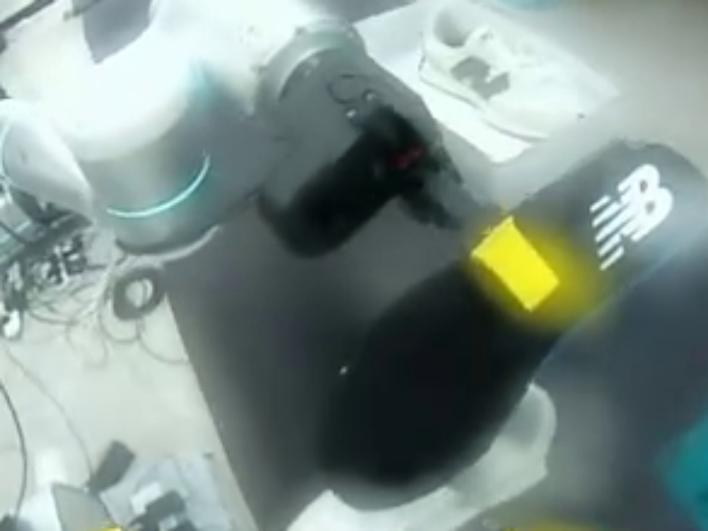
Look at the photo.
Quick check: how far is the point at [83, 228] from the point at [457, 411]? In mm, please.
about 1936 mm

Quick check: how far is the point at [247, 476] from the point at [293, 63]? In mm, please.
about 399 mm

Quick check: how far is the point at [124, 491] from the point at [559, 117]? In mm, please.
about 1258 mm

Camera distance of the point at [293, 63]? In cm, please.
about 28.3 cm

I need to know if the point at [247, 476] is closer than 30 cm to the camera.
no

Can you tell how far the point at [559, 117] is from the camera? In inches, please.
about 25.8 in

